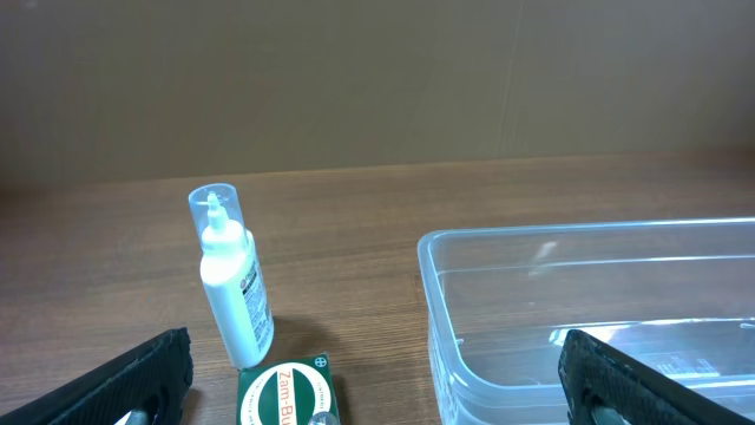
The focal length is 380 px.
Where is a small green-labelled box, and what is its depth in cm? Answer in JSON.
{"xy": [287, 393], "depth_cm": 24.2}
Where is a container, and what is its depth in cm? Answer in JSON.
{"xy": [645, 282], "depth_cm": 30.4}
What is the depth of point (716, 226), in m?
0.277
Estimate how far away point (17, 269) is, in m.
0.407
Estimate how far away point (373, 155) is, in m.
0.613
